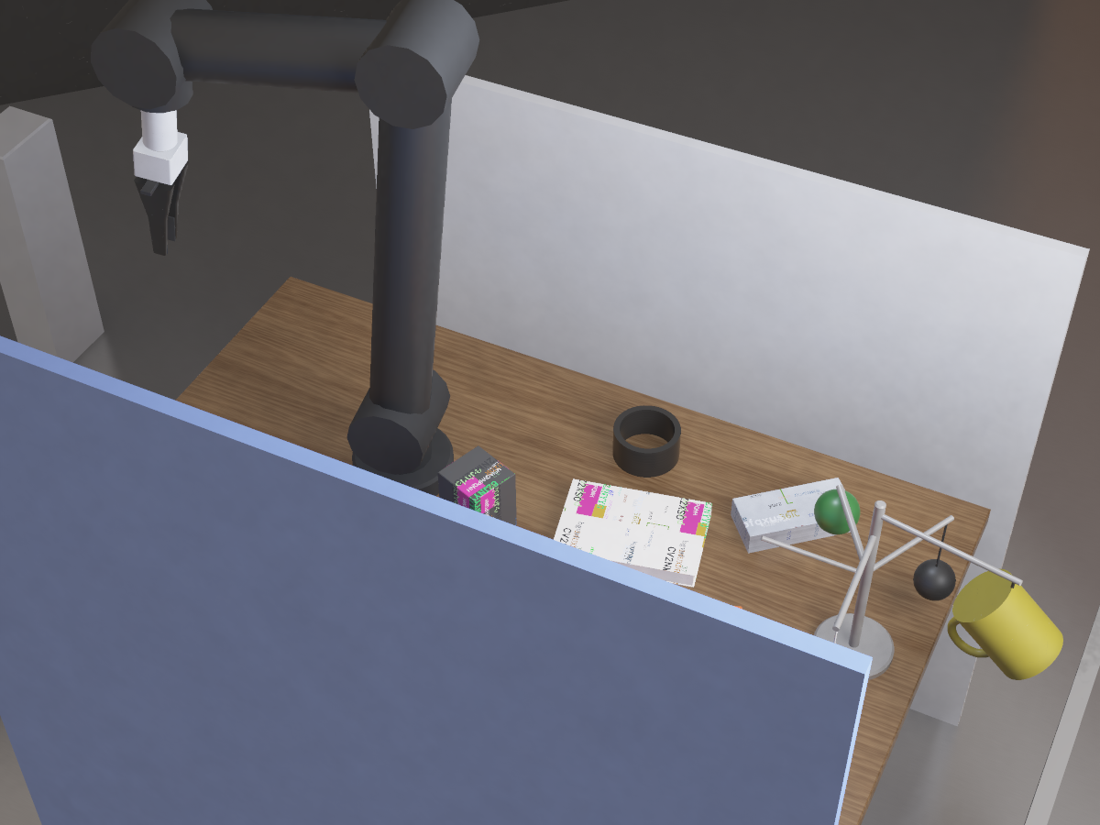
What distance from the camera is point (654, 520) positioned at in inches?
90.59

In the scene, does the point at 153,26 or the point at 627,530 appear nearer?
the point at 153,26

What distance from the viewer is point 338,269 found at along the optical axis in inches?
158.80

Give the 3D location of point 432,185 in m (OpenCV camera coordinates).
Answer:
(-0.136, -0.262, 2.002)

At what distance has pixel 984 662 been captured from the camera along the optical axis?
10.558 feet

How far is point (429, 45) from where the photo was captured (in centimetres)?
185.5

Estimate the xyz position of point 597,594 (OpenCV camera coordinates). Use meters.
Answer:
(0.043, 0.165, 1.573)

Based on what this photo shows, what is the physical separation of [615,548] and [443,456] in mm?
279

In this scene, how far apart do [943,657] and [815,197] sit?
94.7 centimetres

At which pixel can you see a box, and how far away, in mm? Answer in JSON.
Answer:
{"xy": [780, 515], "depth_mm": 2291}

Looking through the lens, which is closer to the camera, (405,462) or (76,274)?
(405,462)

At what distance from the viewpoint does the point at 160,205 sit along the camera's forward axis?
2.14 m

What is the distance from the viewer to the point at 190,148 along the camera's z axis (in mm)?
4378

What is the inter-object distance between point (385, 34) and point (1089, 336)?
243.4 cm

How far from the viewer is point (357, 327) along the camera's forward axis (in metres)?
2.61

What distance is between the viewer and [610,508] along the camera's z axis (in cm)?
231.6

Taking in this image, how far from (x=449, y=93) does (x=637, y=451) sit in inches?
26.13

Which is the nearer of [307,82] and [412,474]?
[307,82]
